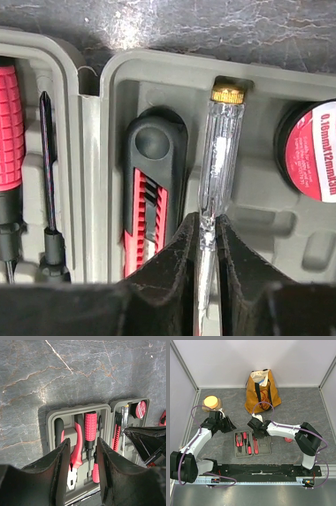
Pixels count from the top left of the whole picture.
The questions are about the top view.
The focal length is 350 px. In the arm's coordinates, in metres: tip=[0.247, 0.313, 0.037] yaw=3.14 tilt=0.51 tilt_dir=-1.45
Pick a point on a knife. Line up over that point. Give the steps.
Knife: at (151, 189)
Going straight down, the gripper lands at: (210, 198)
Offset right in the picture ≈ -0.024 m
Offset up in the picture ≈ 0.012 m
Picture right, in the arm's axes = (cos(yaw), sin(yaw)) = (cos(3.14), sin(3.14)) = (-1.000, 0.002)
Picture up, in the arm's axes = (-sin(yaw), cos(yaw)) = (-0.002, -1.000)
Move = offset right × picture right + offset up × picture up = -0.024 × (-1.000, 0.002) + 0.012 × (-0.002, -1.000) = (0.024, -0.012) m
New position = tip + move = (0.247, 0.313) + (0.024, -0.012) = (0.271, 0.301) m
Length of the move = √(0.024² + (-0.012)²) = 0.027 m
Already lined up (within 0.02 m)? 0.027 ≥ 0.02, so no
